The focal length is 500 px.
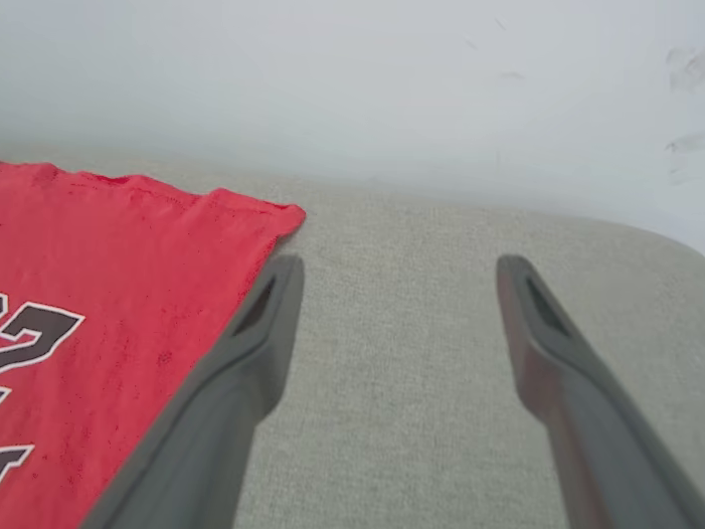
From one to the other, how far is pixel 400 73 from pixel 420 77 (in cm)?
2.3

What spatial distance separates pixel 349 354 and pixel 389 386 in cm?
3.4

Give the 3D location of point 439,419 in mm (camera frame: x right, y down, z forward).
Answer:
(52, 92, 292)

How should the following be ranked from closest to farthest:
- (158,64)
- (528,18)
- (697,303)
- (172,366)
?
(172,366)
(697,303)
(528,18)
(158,64)

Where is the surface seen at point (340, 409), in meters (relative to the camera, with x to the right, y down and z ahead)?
(-0.007, 0.085, 0.294)

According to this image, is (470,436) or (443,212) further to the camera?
(443,212)

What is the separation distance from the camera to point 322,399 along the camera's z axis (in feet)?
0.977

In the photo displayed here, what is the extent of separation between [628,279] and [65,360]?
1.344 feet

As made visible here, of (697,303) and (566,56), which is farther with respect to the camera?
(566,56)

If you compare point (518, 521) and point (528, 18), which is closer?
point (518, 521)

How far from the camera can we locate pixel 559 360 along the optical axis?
0.079m

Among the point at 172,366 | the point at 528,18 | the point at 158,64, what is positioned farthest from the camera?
the point at 158,64

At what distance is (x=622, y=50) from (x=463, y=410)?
0.406 meters

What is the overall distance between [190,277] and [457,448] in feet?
0.710

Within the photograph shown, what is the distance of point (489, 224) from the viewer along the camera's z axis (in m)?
0.432

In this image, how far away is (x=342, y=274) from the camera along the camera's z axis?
37.3cm

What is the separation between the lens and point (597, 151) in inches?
21.39

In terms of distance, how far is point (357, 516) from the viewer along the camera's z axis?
256mm

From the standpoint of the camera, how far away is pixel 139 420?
0.285 meters

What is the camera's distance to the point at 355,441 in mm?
282

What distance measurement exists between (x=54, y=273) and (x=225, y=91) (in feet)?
1.040

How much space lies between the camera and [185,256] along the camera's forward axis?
380 mm

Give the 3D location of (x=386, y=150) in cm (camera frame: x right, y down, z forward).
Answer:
(4.2, -14.2, 60.0)
